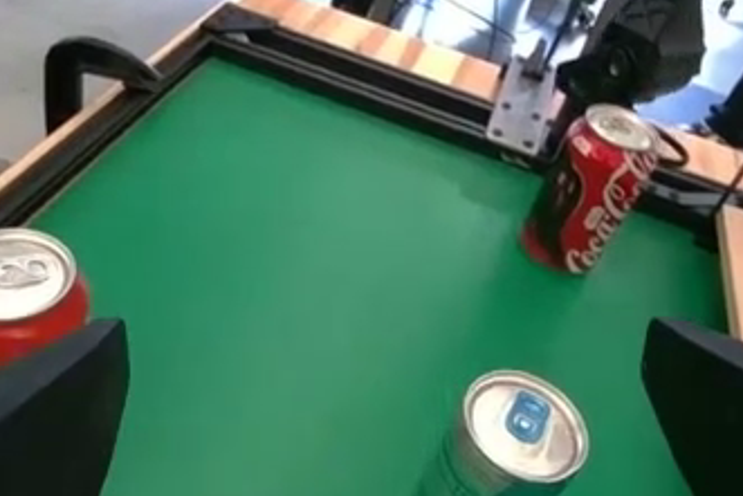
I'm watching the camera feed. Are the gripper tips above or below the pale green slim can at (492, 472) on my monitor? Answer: above
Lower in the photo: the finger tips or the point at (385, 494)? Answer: the point at (385, 494)
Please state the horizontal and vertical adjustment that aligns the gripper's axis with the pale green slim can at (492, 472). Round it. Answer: 6 centimetres right / 13 centimetres down
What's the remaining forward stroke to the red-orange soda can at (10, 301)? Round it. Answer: 17 centimetres
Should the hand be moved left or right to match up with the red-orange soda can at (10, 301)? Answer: left
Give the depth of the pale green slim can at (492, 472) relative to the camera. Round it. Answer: 28 centimetres
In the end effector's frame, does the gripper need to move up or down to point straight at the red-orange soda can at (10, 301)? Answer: down
